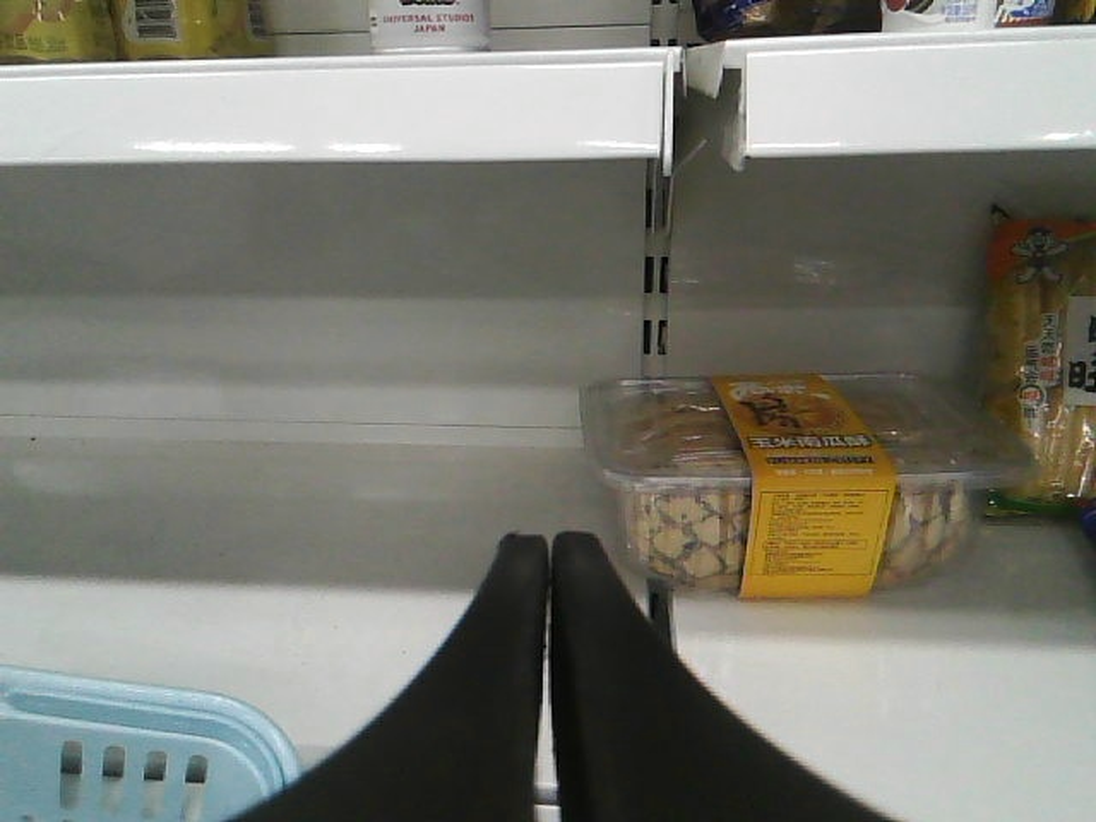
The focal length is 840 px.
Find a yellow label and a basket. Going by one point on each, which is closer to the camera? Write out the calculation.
Yellow label: at (824, 471), depth ≈ 43.7 cm
Basket: at (93, 749), depth ≈ 35.1 cm
Depths: 35.1 < 43.7
Closer: basket
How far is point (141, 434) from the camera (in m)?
0.726
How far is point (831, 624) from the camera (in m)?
0.463
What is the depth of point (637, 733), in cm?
7.0
